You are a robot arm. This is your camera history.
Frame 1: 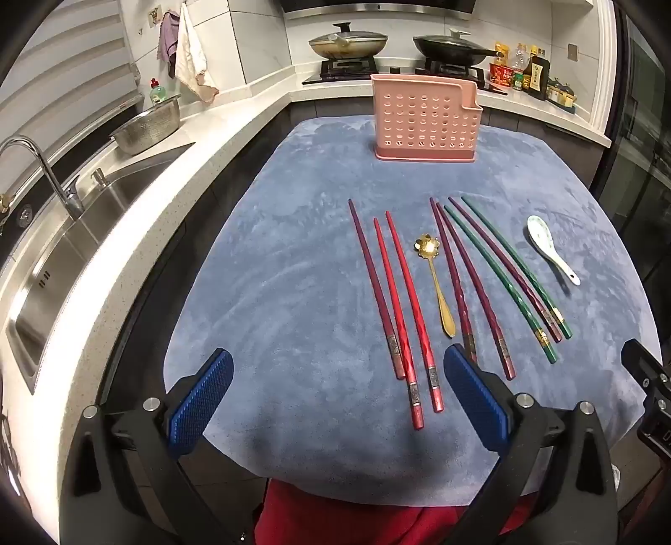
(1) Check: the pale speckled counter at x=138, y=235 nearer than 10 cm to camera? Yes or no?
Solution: no
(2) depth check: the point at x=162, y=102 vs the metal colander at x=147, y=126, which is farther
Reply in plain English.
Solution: I'd go with the point at x=162, y=102.
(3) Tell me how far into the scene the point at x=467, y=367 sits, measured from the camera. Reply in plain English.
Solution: 8.9 cm from the camera.
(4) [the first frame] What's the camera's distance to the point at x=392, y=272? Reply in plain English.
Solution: The camera is 26.2 cm from the point at x=392, y=272.
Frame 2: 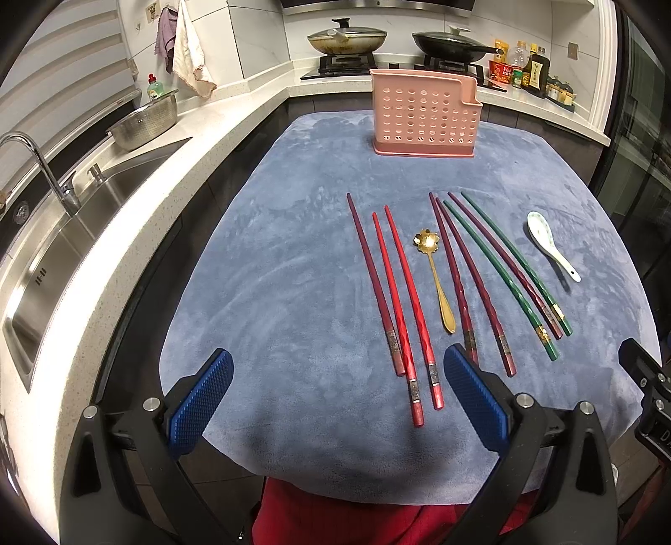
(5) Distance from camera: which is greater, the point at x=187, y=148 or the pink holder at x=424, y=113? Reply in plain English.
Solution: My answer is the point at x=187, y=148.
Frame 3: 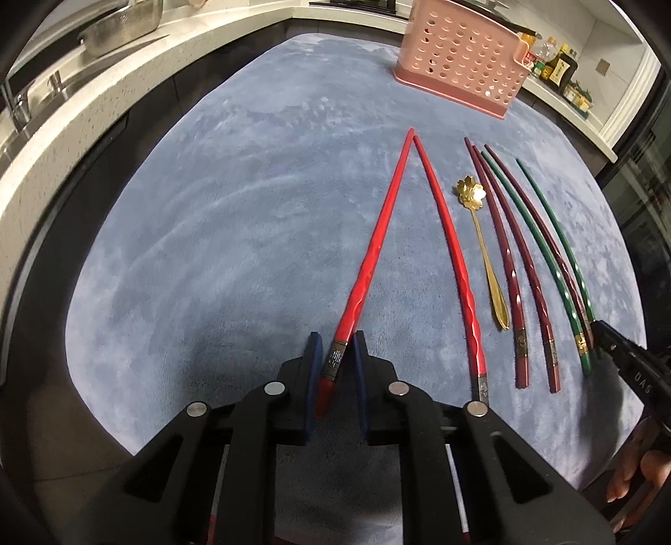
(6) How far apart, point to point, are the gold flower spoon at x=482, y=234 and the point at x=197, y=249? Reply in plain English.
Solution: It's about 19.3 cm.
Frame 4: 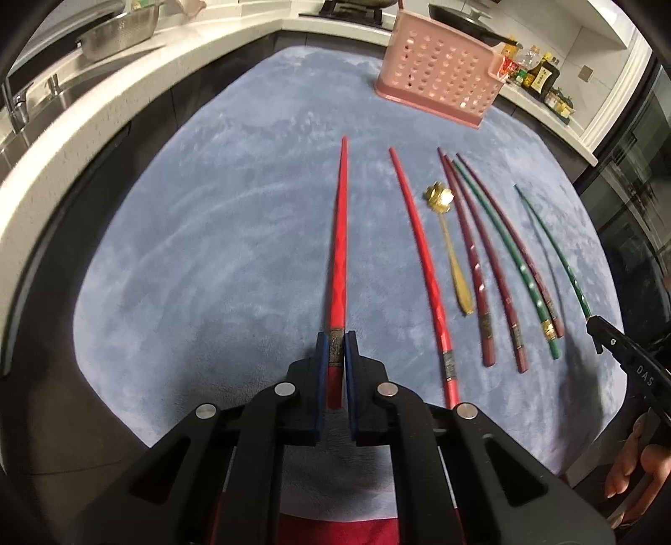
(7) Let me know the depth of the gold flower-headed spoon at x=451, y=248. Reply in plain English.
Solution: I'd say 19.5 cm.
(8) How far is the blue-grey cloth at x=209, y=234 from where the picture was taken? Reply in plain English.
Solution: Maybe 16.4 cm.
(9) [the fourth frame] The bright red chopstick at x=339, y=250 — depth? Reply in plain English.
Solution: 16.9 cm or so.
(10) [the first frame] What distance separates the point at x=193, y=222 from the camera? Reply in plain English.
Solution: Its depth is about 36.9 cm.
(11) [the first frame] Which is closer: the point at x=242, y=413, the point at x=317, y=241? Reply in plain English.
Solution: Going with the point at x=242, y=413.
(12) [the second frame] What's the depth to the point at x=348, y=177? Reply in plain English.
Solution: I'd say 36.6 cm.
